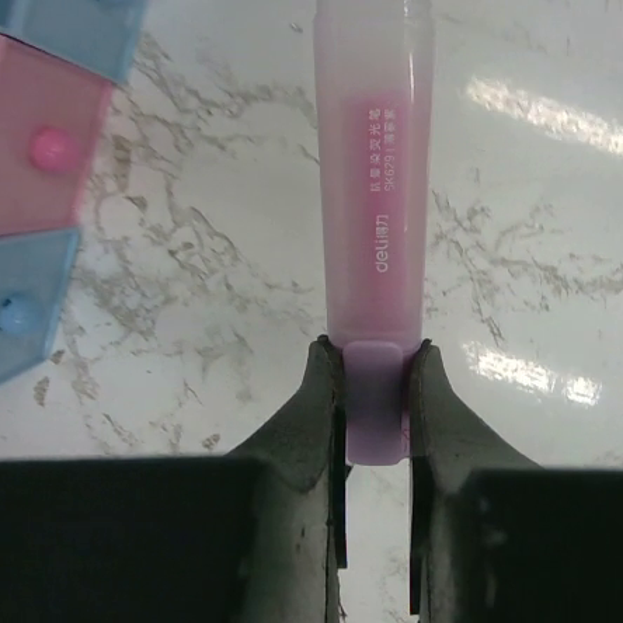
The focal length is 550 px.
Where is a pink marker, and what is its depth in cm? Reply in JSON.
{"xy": [373, 39], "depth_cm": 11.0}
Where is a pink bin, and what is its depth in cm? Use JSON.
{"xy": [18, 114], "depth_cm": 20.5}
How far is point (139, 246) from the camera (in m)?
0.272
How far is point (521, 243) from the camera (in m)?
0.271
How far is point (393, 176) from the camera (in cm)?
12.2
